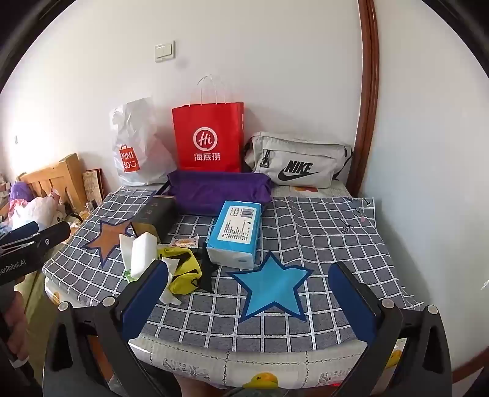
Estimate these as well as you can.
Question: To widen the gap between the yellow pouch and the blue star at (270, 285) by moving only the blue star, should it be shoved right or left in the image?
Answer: right

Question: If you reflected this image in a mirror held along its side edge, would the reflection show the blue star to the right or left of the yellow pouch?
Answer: left

